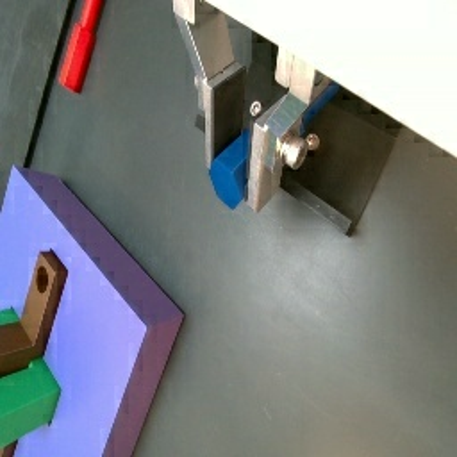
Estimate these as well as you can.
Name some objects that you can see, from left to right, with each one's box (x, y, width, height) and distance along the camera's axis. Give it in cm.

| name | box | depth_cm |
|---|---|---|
| purple board | [0, 168, 184, 289] | 22.9 |
| green block | [0, 359, 61, 89] | 23.9 |
| brown bracket | [0, 252, 68, 125] | 26.0 |
| red screwdriver | [59, 0, 45, 93] | 33.0 |

